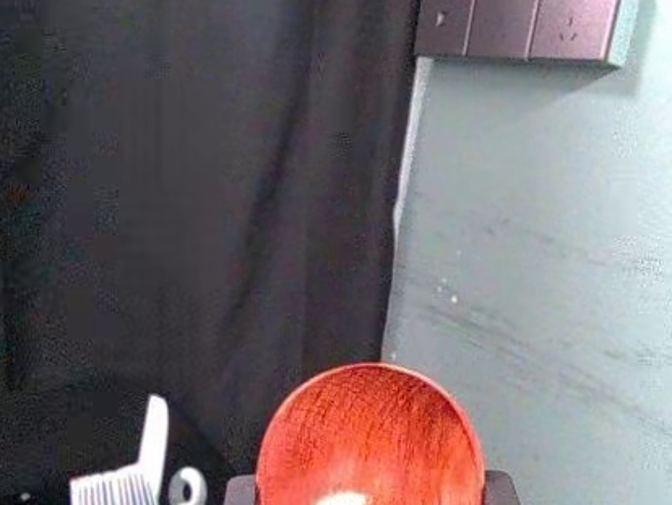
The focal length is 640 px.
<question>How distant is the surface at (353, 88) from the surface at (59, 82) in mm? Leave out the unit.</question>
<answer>350</answer>
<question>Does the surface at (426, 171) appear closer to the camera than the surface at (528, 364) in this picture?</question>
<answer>no</answer>
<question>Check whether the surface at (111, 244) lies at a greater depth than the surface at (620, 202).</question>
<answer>yes</answer>
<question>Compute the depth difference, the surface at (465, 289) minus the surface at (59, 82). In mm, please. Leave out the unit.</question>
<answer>120</answer>
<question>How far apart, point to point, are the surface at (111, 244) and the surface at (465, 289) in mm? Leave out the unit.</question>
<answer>442</answer>
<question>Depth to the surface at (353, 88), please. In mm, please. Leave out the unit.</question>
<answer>824</answer>
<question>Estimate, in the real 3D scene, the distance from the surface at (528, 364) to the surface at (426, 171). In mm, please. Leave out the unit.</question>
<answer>283</answer>
